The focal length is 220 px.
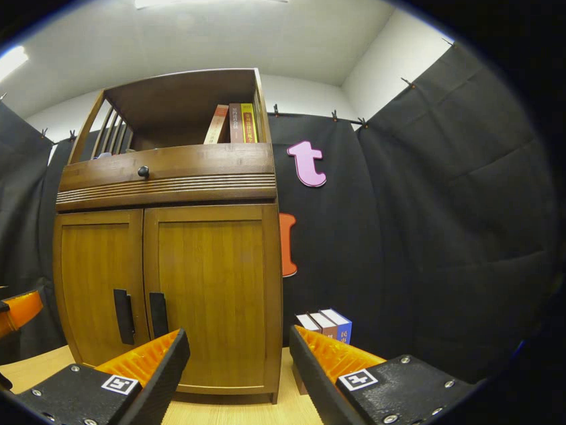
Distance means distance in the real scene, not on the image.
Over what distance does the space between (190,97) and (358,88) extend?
6.122 ft

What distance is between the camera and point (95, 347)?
260mm

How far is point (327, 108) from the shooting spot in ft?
5.927

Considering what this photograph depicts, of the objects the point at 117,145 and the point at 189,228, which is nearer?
the point at 189,228

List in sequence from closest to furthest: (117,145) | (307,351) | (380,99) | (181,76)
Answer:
(307,351)
(181,76)
(117,145)
(380,99)

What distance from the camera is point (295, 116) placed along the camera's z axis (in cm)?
118.9

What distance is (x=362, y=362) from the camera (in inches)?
3.28

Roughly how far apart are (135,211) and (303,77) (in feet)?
7.775

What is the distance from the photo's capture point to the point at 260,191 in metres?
0.436

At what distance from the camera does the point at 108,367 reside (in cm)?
5.2

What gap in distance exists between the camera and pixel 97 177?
1.161ft

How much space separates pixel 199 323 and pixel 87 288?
28.0 centimetres

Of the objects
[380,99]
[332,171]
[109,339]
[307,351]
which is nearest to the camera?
[307,351]

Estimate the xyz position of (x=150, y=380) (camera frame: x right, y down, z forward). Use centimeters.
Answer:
(-5.5, 9.0, 5.6)

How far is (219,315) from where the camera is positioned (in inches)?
14.31

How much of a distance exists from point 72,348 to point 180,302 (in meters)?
0.390

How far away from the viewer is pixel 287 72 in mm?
1848

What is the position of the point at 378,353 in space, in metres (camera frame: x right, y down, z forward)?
(0.612, 0.849, 0.881)

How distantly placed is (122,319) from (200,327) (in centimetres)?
16.3

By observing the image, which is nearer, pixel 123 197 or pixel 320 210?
pixel 123 197

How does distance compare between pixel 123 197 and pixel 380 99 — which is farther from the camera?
pixel 380 99

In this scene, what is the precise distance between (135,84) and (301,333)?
90.8cm

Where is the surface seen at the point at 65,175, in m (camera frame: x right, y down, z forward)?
(-0.538, -0.130, 0.328)
